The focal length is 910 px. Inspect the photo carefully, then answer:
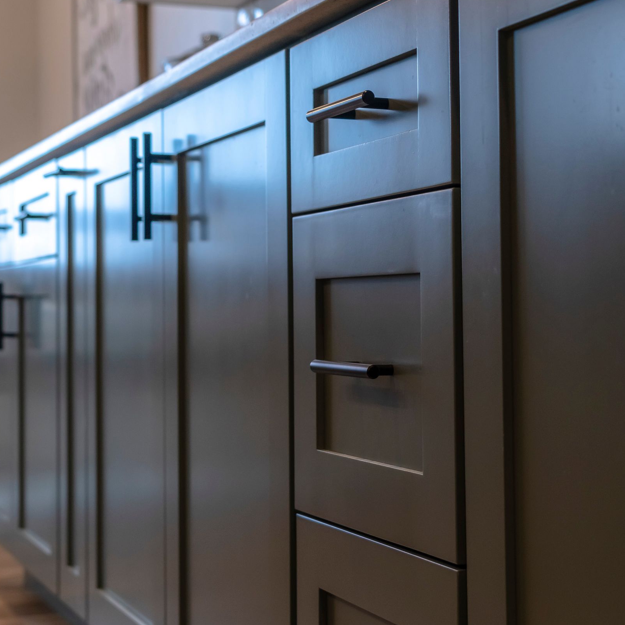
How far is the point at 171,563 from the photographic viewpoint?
4.50ft

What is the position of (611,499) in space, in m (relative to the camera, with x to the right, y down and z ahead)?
(0.21, 0.13, 0.65)

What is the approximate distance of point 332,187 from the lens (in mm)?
955

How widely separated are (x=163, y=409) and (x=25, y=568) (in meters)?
1.01

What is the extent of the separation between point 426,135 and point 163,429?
2.49 feet

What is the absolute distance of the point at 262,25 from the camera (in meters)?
1.06

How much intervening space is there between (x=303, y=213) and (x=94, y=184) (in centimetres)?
79

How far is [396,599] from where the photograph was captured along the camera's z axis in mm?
866

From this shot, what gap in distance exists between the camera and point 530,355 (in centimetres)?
72

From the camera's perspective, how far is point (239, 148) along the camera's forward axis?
1.19 meters

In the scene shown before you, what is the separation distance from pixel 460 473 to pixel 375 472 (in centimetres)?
13

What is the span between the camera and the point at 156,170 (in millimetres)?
1415

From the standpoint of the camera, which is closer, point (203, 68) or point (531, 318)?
point (531, 318)

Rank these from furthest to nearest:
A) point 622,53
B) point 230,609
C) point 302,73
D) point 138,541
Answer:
1. point 138,541
2. point 230,609
3. point 302,73
4. point 622,53

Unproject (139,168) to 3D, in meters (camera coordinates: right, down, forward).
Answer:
(-0.28, -0.23, 1.46)

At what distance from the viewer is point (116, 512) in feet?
5.24

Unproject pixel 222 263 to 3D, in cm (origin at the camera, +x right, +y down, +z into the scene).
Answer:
(-12, -7, 123)

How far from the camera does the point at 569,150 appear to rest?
2.23 ft

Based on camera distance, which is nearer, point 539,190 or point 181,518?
point 539,190

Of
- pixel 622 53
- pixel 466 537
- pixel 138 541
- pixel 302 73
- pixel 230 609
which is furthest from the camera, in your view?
pixel 138 541

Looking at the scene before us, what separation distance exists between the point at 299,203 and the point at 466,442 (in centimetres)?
37

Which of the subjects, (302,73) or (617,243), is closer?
(617,243)

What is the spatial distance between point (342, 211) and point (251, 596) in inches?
20.5
